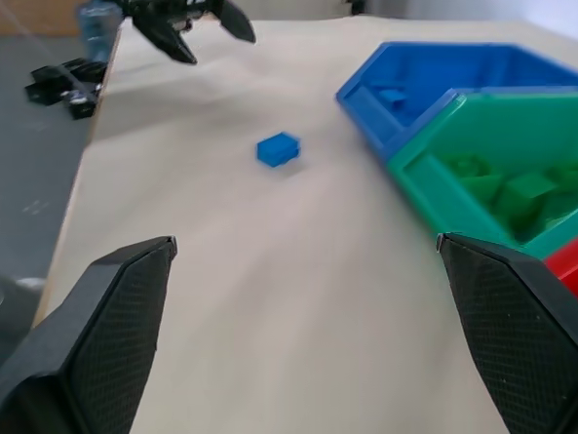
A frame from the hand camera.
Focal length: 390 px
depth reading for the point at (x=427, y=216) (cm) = 24
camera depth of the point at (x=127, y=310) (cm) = 7
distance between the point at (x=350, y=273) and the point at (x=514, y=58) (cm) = 28
